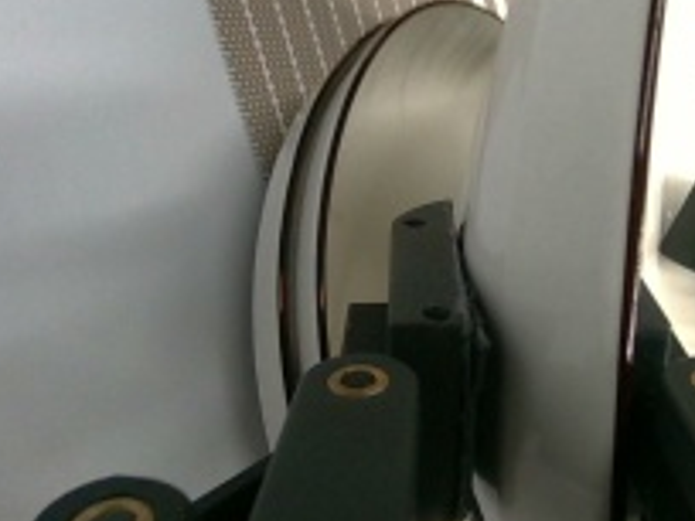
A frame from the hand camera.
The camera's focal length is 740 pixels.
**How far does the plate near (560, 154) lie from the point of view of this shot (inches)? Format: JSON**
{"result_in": 3.0}

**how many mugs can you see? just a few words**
None in view

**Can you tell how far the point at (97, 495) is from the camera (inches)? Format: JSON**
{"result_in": 2.5}

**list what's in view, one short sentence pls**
There are pale round plate-like pieces with dark rims, a striped woven surface, a smooth grey surface and dark gripper parts.

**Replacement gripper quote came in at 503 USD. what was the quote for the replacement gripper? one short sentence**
The quote was 503 USD.

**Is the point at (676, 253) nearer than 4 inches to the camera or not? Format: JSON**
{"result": false}

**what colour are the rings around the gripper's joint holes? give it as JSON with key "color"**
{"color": "gold"}

